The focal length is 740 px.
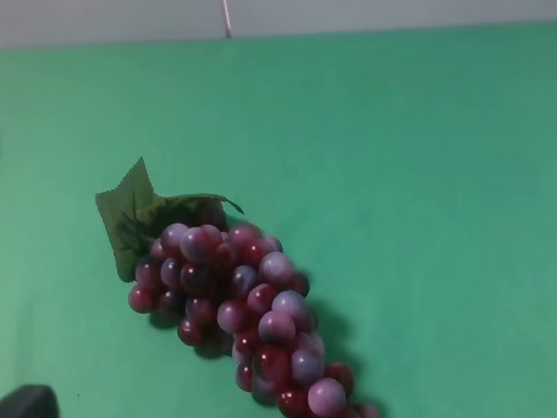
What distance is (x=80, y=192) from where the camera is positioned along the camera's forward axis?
540 millimetres

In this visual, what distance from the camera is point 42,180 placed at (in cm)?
55.2

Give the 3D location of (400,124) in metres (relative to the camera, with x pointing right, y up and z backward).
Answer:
(0.094, 0.065, -0.570)

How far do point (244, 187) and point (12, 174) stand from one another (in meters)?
0.172

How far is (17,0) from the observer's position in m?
0.654

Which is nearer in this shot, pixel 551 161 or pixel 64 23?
pixel 551 161

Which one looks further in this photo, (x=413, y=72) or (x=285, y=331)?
(x=413, y=72)

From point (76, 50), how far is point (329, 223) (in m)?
0.309

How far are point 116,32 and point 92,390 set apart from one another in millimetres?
361

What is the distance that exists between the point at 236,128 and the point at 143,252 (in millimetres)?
150

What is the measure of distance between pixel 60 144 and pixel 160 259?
179mm

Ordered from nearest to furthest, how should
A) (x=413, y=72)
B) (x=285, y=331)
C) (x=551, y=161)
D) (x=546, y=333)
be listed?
(x=285, y=331)
(x=546, y=333)
(x=551, y=161)
(x=413, y=72)

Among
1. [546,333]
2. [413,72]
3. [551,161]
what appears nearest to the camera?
[546,333]

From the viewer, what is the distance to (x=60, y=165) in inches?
22.13

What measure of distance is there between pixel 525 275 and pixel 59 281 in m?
0.294

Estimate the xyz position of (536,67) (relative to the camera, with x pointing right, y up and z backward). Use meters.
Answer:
(0.213, 0.116, -0.608)

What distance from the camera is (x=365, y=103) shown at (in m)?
0.591

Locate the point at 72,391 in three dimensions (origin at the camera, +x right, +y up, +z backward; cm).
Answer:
(-11.5, -10.2, -42.5)

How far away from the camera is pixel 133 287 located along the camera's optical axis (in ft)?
1.481

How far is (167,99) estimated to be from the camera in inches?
24.10

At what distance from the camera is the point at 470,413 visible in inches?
15.50

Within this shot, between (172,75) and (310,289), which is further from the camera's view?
(172,75)

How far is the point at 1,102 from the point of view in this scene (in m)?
0.623
